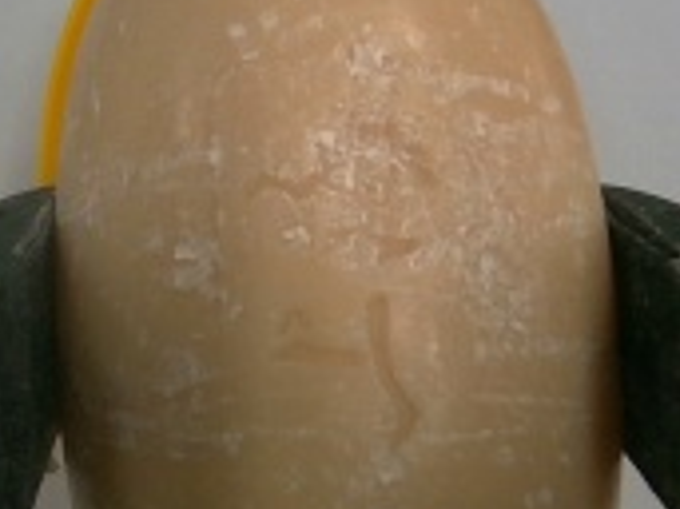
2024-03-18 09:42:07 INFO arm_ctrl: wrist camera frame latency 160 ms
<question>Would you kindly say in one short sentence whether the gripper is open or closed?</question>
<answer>The gripper is open, with its two jaws apart.</answer>
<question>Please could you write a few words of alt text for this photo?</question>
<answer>Close-up of a scuffed beige rounded object</answer>
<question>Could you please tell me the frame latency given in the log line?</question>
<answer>160 ms</answer>
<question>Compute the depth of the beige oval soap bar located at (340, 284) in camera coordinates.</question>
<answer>6.6 cm.</answer>
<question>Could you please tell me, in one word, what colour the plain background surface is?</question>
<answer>Grey</answer>
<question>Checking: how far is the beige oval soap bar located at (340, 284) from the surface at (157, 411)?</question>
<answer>1.8 cm.</answer>
